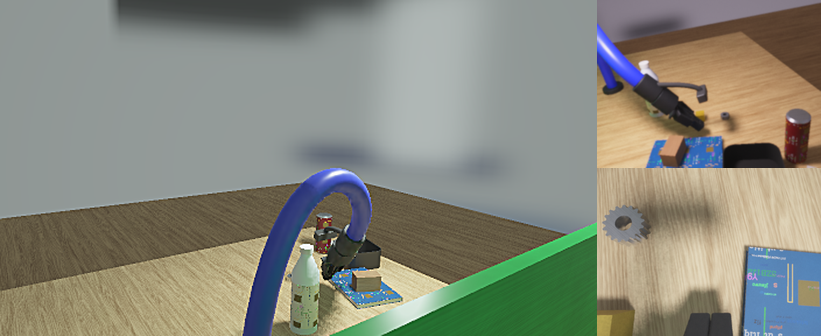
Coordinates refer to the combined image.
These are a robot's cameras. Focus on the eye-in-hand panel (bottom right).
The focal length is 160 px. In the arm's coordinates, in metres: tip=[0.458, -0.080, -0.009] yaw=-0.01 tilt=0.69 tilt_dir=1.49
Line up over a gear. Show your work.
Gear: at (621, 222)
Going straight down, the gripper lands at: (713, 318)
Gap right in the image ≈ -0.076 m
Gap up in the image ≈ 0.076 m
Image right, in the arm's axes = (cos(yaw), sin(yaw)) = (cos(-0.01), sin(-0.01)) = (1.000, -0.010)
Image up, in the arm's axes = (-sin(yaw), cos(yaw)) = (0.010, 1.000)
Move = gap right · image right + gap up · image up = -0.076 · (1.000, -0.010) + 0.076 · (0.010, 1.000) = (-0.075, 0.077) m
New position = tip + move = (0.458, -0.080) + (-0.075, 0.077) = (0.383, -0.003) m
Distance to move = √((-0.075)² + 0.077²) = 0.107 m
Lined up to begin with (within 0.02 m)? 0.107 ≥ 0.02, so no
